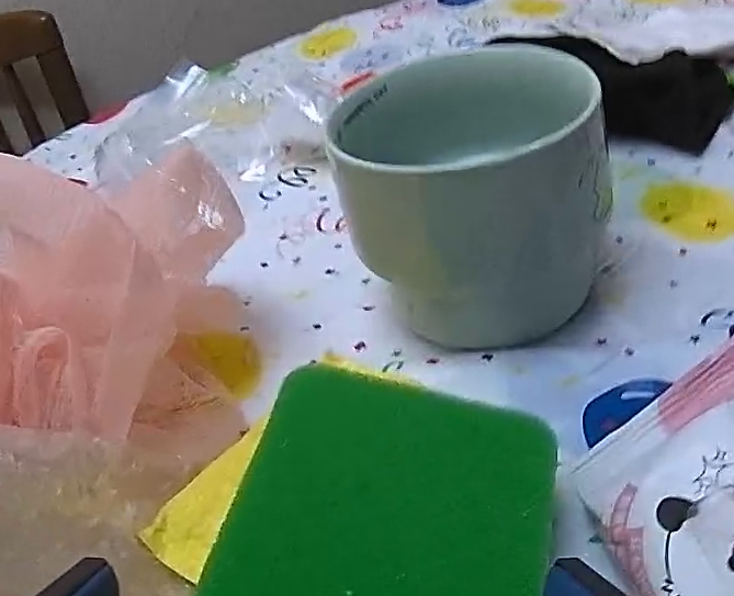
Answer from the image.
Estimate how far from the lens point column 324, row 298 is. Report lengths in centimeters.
33 centimeters
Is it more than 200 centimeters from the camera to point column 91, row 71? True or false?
false
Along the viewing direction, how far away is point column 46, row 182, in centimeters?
27 centimeters
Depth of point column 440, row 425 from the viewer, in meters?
0.21 meters
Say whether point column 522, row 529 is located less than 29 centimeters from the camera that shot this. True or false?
true
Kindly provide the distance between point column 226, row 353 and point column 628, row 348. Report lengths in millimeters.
149 millimeters
